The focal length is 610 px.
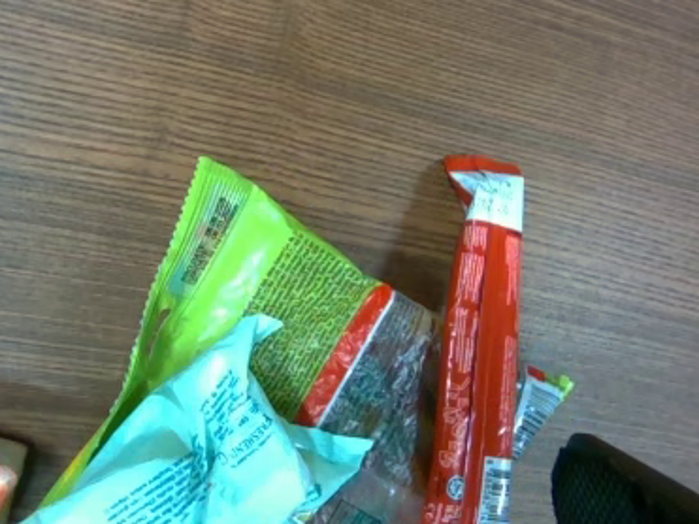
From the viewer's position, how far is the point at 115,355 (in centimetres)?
21.0

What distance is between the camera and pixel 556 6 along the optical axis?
0.847 feet

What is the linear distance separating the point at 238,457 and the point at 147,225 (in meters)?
0.09

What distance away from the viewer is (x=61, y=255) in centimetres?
19.9

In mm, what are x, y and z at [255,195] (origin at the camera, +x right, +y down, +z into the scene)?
(-33, -23, 210)

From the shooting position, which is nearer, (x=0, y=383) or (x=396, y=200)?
(x=0, y=383)

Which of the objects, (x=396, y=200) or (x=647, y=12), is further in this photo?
(x=647, y=12)

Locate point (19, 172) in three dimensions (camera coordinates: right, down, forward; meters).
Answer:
(-0.111, -0.030, 0.191)

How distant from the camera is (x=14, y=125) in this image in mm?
189

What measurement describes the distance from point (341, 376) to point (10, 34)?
6.42 inches

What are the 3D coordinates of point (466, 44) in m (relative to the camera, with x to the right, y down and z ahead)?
(0.044, -0.085, 0.246)

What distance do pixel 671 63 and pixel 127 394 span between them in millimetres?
261

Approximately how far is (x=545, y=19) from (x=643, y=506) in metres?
0.22

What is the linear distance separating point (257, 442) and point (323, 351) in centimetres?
5.5

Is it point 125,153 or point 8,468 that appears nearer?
point 8,468

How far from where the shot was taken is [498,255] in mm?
235

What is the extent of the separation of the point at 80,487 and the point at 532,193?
20.3 cm

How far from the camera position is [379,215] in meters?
0.24

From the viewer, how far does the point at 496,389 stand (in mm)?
226

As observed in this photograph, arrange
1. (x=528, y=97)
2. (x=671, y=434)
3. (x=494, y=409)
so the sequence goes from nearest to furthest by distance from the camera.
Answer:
(x=494, y=409) → (x=528, y=97) → (x=671, y=434)

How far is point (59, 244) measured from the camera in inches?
7.82

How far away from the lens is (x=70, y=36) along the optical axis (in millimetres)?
192

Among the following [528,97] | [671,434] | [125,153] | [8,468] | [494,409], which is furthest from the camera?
[671,434]
